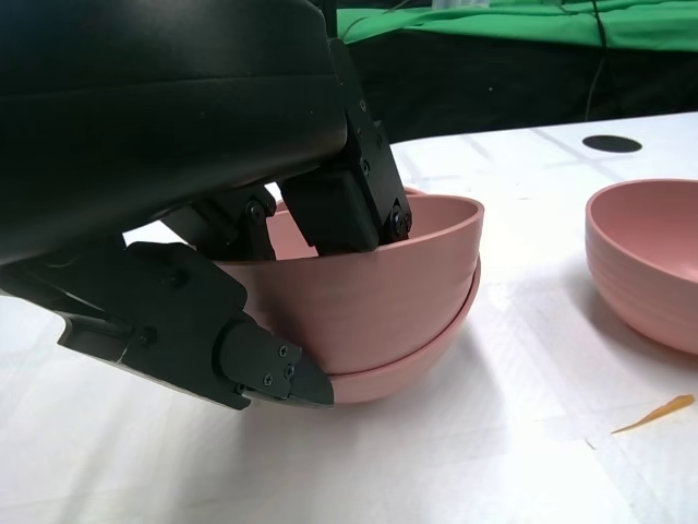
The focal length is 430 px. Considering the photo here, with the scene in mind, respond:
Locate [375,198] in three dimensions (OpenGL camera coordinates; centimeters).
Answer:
(0.6, 1.7, -11.8)

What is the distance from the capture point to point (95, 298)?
7.2 centimetres

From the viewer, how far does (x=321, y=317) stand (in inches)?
5.06

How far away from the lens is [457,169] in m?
0.446

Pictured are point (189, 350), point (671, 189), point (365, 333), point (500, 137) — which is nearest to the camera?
point (189, 350)

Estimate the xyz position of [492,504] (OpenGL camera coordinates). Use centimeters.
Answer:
(5.2, -9.1, -16.1)

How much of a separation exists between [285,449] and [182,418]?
5.4cm

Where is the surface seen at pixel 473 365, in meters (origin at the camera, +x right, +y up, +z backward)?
(0.061, -0.053, -0.221)

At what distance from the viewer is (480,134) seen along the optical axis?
535 mm

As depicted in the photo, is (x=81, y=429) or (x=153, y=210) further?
(x=81, y=429)

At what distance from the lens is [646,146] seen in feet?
1.545

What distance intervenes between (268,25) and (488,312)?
0.707ft

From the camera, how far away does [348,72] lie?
10.4cm

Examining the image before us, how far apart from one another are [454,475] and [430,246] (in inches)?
3.98

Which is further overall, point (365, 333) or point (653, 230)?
point (653, 230)

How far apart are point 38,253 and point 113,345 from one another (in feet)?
0.088

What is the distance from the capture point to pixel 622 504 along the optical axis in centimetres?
15.8

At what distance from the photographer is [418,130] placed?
80.8 cm

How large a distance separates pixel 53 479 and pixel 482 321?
0.717ft

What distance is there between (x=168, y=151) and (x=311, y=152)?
0.097 ft

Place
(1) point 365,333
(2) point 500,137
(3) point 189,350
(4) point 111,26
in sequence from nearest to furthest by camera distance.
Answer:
(4) point 111,26, (3) point 189,350, (1) point 365,333, (2) point 500,137

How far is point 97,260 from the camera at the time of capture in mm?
73

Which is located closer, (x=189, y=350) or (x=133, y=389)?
(x=189, y=350)
